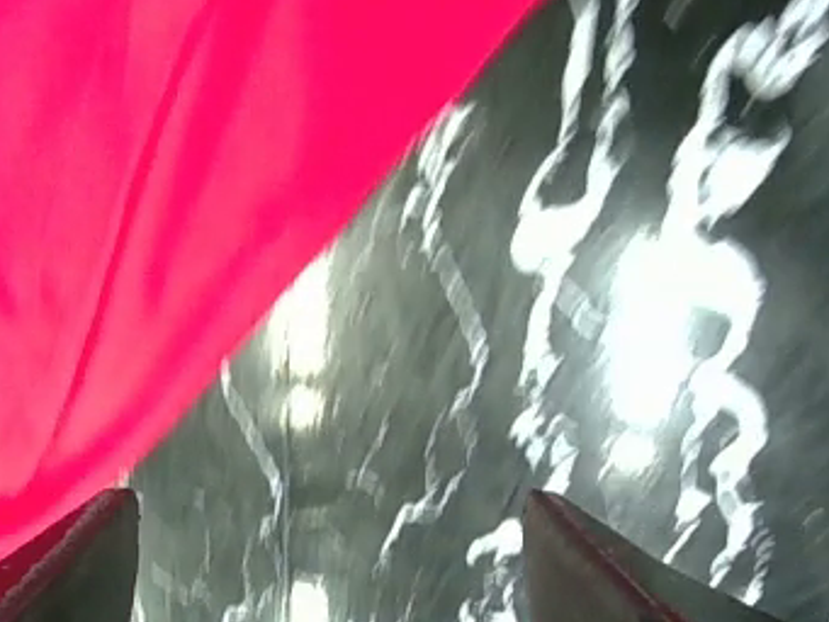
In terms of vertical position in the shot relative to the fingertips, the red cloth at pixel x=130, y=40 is further up.
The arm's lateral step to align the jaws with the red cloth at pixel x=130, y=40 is 54 mm to the left.
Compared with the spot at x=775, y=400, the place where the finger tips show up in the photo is lower.
